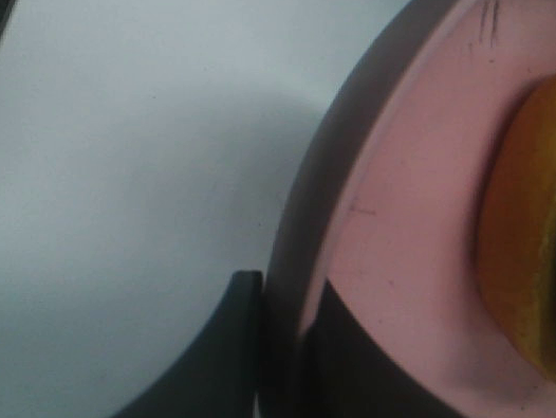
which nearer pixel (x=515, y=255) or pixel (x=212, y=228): Pixel (x=515, y=255)
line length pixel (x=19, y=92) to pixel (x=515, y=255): 0.196 metres
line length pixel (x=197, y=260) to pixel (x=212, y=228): 0.019 metres
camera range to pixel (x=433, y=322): 0.158 metres
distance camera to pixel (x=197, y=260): 0.284 metres
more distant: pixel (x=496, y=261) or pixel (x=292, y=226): Pixel (x=496, y=261)
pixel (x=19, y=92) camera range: 0.218 metres
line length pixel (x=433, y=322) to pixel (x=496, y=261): 0.026 metres
